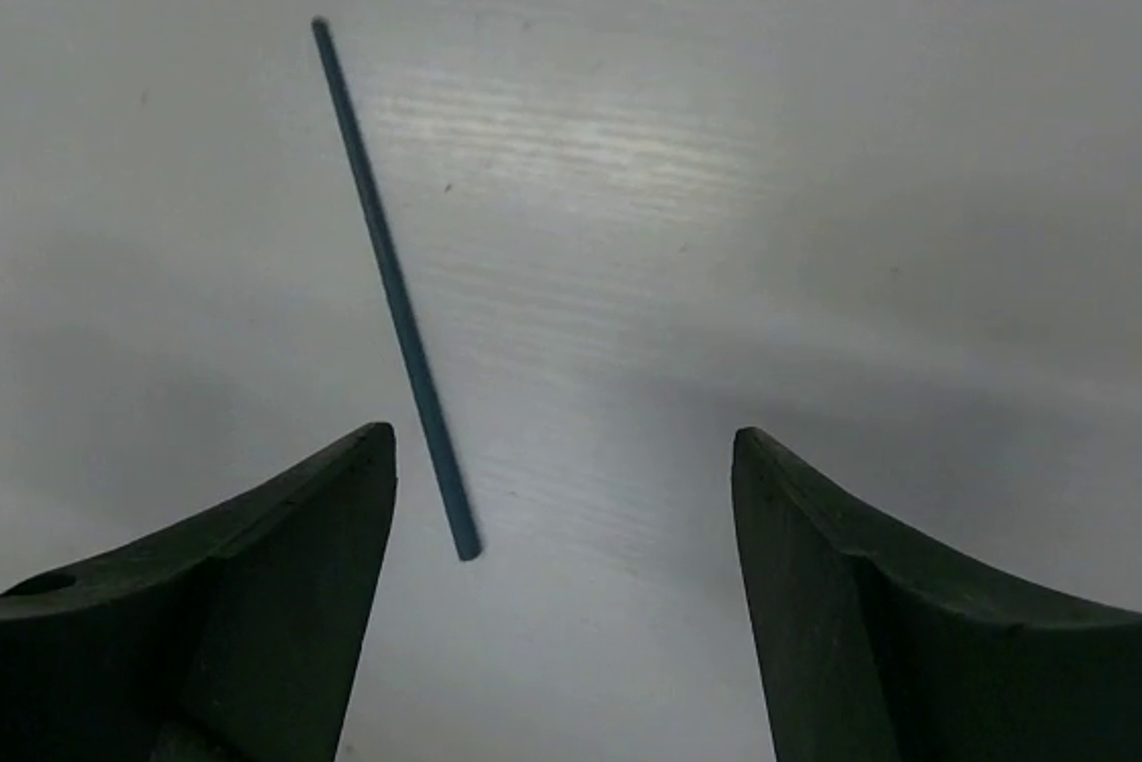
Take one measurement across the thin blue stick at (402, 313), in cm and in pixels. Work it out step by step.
True span ≈ 19.2 cm
Opposite edges: (318, 17), (473, 560)
Apparent span = sqrt((473 - 318)^2 + (560 - 17)^2) = 565 px
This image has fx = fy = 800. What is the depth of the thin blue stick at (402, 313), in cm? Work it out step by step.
Depth = focal length * true span / apparent span = 800 * 19.2 / 565 = 27.2 cm
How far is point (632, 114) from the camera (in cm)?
24.6
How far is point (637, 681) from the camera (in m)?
0.273
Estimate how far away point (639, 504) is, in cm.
26.4
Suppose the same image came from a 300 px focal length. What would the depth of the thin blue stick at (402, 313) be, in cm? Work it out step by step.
Depth = focal length * true span / apparent span = 300 * 19.2 / 565 = 10.2 cm
